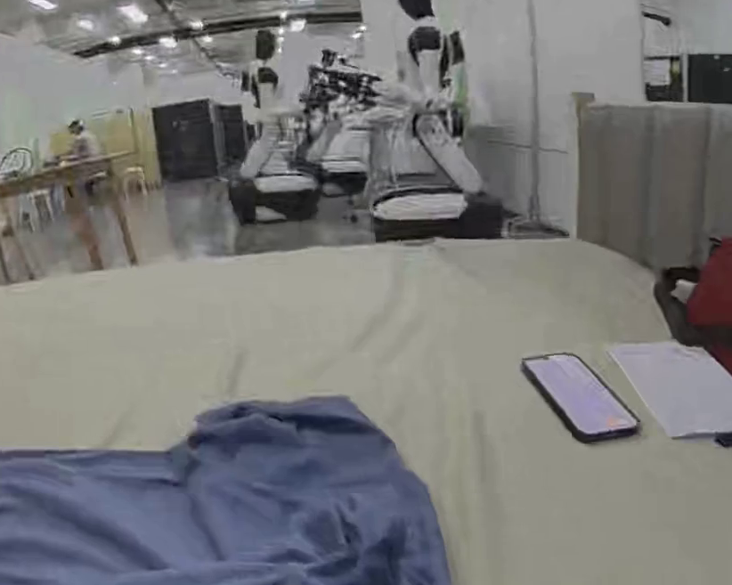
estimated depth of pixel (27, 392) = 0.568 meters
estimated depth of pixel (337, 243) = 3.297 meters
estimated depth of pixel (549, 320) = 0.741 meters
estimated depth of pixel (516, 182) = 3.657 meters
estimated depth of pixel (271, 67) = 3.672 meters
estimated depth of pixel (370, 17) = 5.585 meters
